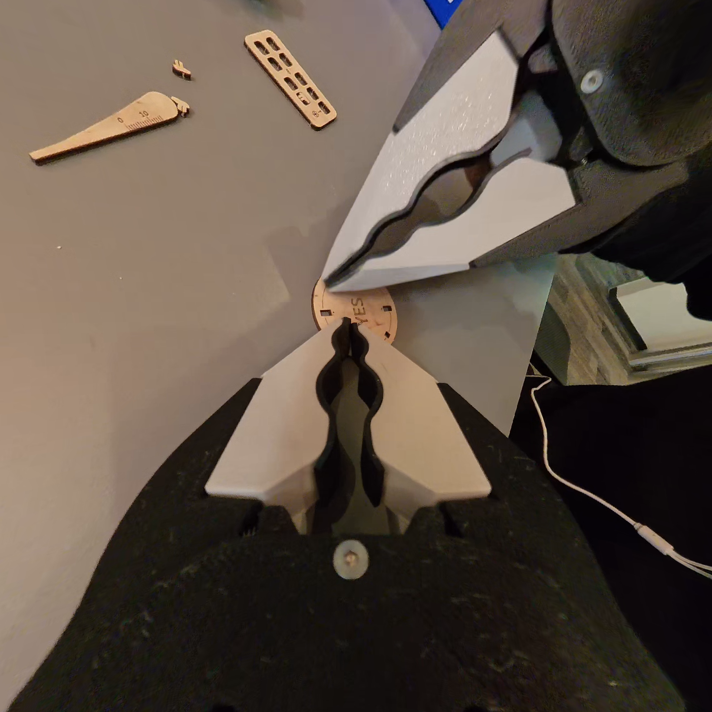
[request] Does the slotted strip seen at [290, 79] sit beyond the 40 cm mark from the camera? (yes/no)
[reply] No
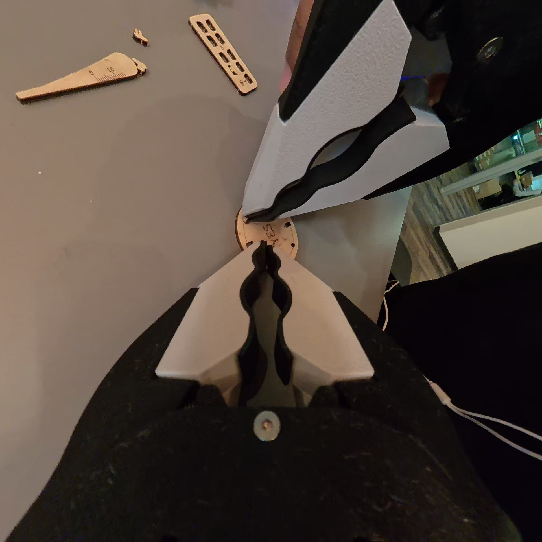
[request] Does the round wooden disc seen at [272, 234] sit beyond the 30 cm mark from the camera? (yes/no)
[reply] No
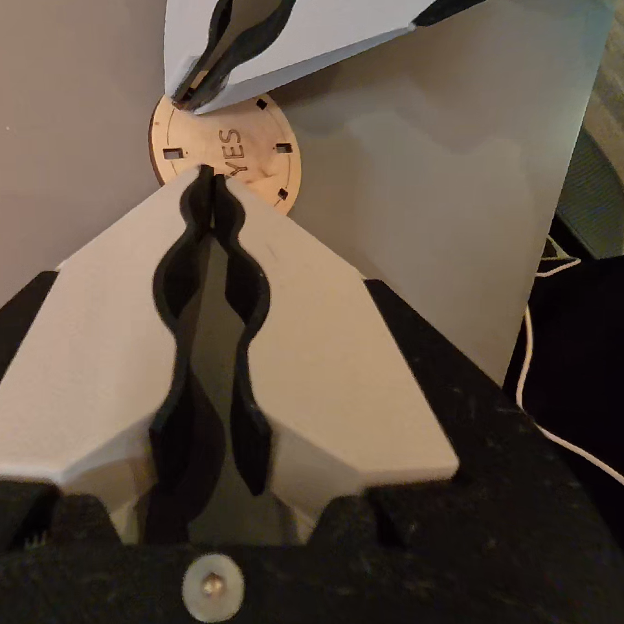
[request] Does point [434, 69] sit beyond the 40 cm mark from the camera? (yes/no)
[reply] No
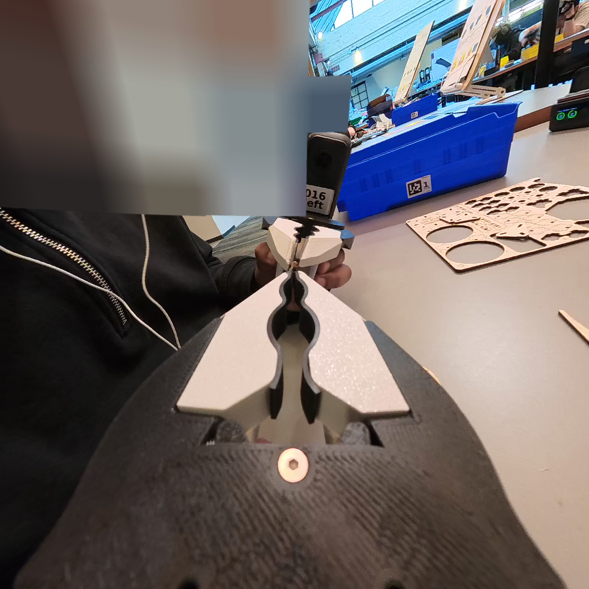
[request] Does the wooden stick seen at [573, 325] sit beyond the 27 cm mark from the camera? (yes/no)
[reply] No
